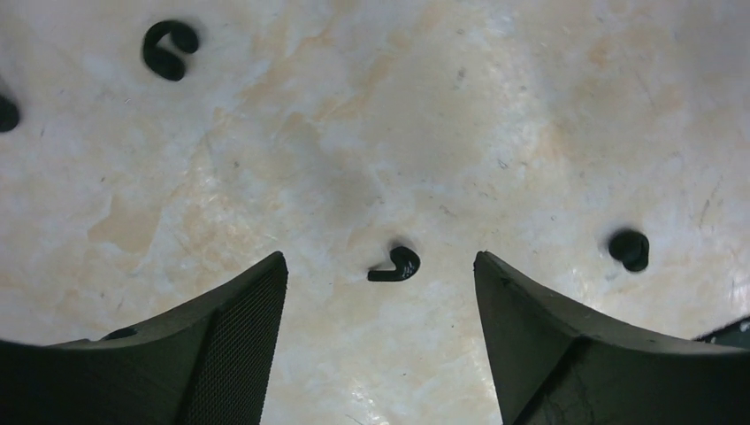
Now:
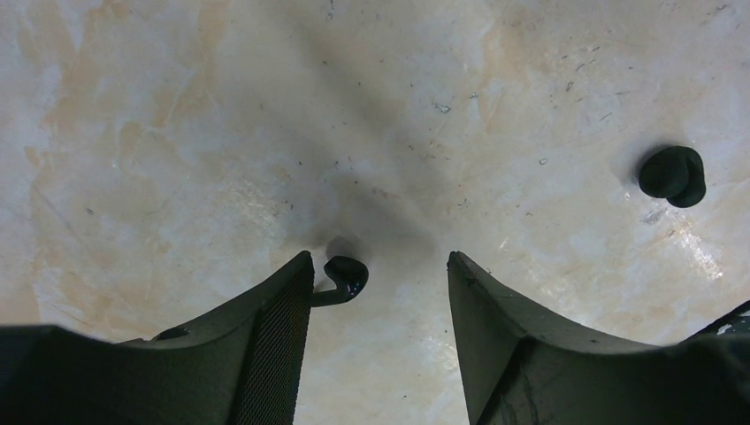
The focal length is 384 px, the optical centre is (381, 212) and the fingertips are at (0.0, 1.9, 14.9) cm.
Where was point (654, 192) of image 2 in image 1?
[617, 257]
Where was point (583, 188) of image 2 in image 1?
[573, 242]
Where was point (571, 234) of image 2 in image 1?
[558, 274]
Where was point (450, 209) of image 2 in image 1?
[485, 233]
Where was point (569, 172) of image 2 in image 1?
[567, 229]
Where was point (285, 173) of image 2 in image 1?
[386, 178]
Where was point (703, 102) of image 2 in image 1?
[656, 207]
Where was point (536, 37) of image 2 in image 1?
[571, 138]
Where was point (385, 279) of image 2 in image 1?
[424, 273]
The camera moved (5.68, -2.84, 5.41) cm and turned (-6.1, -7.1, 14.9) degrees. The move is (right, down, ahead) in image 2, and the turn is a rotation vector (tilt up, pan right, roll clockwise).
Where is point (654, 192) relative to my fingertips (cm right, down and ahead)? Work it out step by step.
Match in image 1: (617, 257)
Lens distortion: small
Without the rotation = (617, 257) rotated by (6.1, 7.1, -14.9) degrees = (687, 144)
Disparity in y = 144 - 192 = -48 px
Pixels from centre = 144 - 212 = -68 px
Depth = (focal length · move down - pixels from centre · move ahead) / disparity = (384 · (-2.84) - (-68) · 5.41) / (-48) = (-1090.56 - (-367.88)) / (-48) = -722.68 / (-48) = 15.1 cm
Right of the camera = (x - centre x) · depth / focal length = (654 - 381) · 15.1 / 384 = 10.7 cm
Down from the camera = (y - centre y) · depth / focal length = (192 - 212) · 15.1 / 384 = -0.8 cm
From the fingertips = (right, down, depth) - fingertips = (10.7, -0.8, 15.1) - (0.0, 1.9, 14.9) = (10.7, -2.7, 0.2) cm
Between the fingers? no
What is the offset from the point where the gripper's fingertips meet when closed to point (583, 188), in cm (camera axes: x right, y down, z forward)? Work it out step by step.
Match in image 1: (573, 242)
Lens distortion: small
Without the rotation = (573, 242) rotated by (6.1, 7.1, -14.9) degrees = (633, 141)
Disparity in x = 633 - 583 = 50 px
Pixels from centre = 633 - 381 = 252 px
Depth = (focal length · move right - pixels from centre · move ahead) / disparity = (384 · 5.68 - 252 · 5.41) / 50 = (2181.12 - 1363.32) / 50 = 817.8 / 50 = 16.4 cm
Right of the camera = (x - centre x) · depth / focal length = (583 - 381) · 16.4 / 384 = 8.6 cm
Down from the camera = (y - centre y) · depth / focal length = (188 - 212) · 16.4 / 384 = -1.0 cm
From the fingertips = (right, down, depth) - fingertips = (8.6, -1.0, 16.4) - (0.0, 1.9, 14.9) = (8.6, -2.9, 1.5) cm
Between the fingers? no
